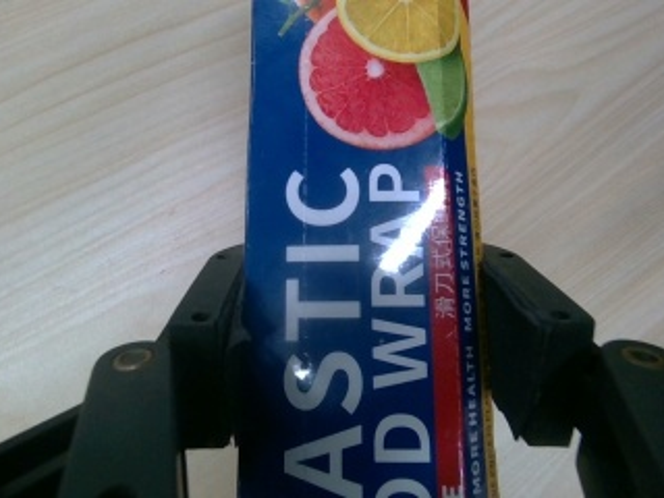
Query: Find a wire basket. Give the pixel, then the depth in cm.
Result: This photo doesn't show any wire basket.
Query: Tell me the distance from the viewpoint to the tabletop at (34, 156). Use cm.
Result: 19.7 cm.
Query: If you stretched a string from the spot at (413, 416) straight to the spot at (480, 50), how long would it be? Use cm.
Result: 22.9 cm.
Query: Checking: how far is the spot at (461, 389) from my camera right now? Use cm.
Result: 7.4 cm.
